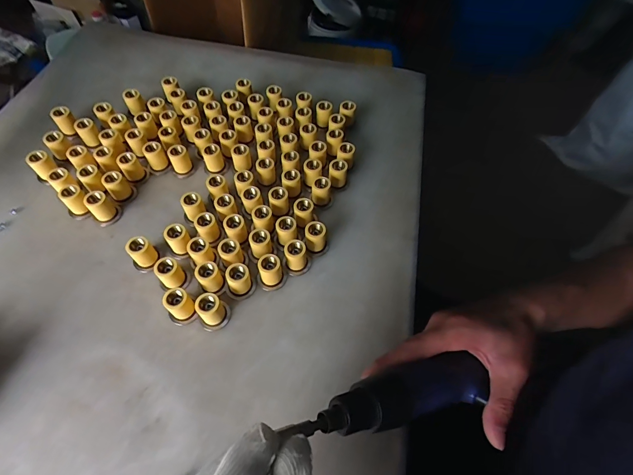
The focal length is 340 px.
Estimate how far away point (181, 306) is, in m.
0.314
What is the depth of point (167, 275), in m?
0.334
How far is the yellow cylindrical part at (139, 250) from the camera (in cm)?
35.6
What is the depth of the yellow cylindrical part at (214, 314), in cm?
32.5
